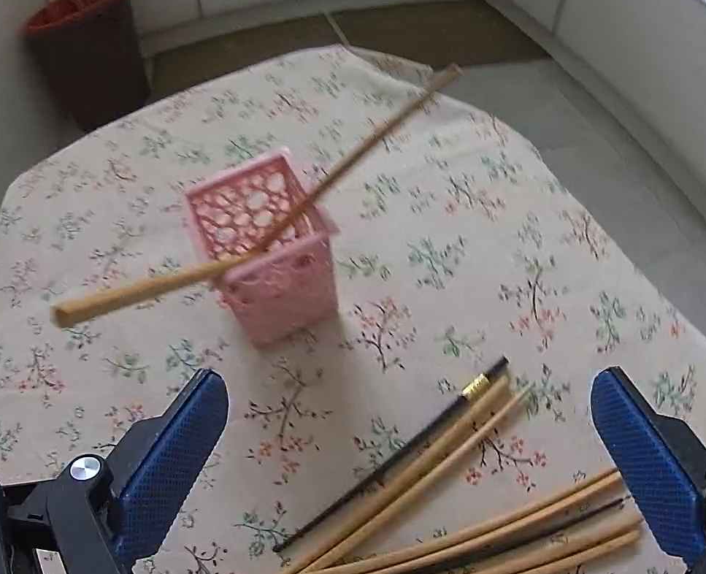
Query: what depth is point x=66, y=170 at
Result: 42.8cm
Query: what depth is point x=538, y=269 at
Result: 33.8cm
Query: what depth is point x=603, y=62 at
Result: 76.5cm
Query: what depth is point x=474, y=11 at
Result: 110.2cm
